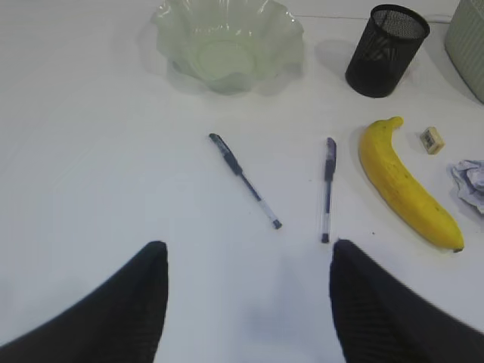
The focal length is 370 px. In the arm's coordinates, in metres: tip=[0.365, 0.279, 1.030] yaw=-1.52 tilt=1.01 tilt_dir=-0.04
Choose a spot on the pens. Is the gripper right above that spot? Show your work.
Pens: at (327, 187)
Spot straight below the gripper: below the image
Offset right in the image ≈ 0.140 m
Offset up in the image ≈ 0.211 m
Image right, in the arm's axes = (cos(yaw), sin(yaw)) = (cos(-1.52), sin(-1.52)) = (0.051, -0.999)
Image up, in the arm's axes = (-sin(yaw), cos(yaw)) = (0.999, 0.051)
Move = offset right × image right + offset up × image up = 0.140 × (0.051, -0.999) + 0.211 × (0.999, 0.051) = (0.218, -0.129) m
New position = tip + move = (0.365, 0.279) + (0.218, -0.129) = (0.583, 0.150) m
Distance to move = √(0.218² + (-0.129)²) = 0.253 m
Lined up (within 0.02 m)? 0.253 ≥ 0.02, so no
